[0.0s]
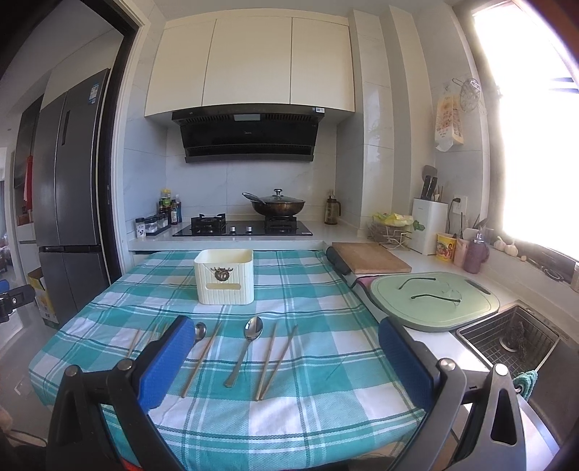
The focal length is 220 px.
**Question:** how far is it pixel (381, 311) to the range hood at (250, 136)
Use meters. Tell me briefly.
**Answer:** Looks like 1.248 m.

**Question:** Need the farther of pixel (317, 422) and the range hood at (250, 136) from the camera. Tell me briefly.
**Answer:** That would be the range hood at (250, 136).

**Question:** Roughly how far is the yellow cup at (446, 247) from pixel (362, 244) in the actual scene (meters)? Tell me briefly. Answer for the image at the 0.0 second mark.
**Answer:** 0.387 m

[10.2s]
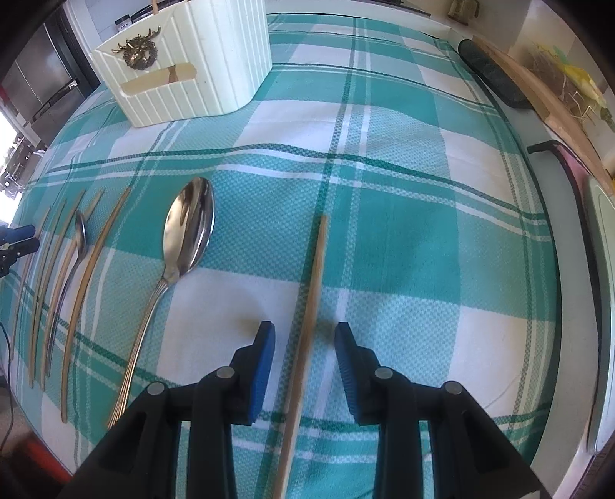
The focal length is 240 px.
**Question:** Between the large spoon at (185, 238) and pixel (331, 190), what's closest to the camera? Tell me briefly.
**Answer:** The large spoon at (185, 238) is closest.

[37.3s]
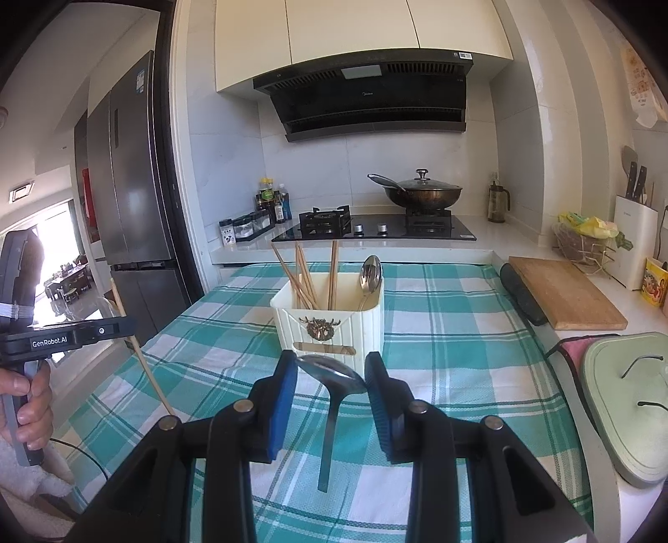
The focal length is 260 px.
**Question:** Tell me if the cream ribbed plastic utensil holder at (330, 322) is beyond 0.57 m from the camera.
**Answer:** No.

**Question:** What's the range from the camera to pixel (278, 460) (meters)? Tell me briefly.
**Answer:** 0.259 m.

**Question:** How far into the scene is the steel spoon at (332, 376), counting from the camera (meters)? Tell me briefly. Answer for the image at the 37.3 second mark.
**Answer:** Roughly 0.124 m.

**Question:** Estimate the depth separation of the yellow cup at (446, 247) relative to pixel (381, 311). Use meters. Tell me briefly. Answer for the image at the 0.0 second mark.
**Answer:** It's 0.313 m farther away.

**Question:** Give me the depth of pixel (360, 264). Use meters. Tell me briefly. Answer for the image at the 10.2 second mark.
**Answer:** Maybe 0.134 m.

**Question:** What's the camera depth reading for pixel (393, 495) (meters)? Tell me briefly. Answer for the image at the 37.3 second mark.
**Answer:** About 0.205 m.

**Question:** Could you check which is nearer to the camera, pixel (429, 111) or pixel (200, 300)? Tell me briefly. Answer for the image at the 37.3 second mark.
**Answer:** Pixel (200, 300) is nearer the lens.

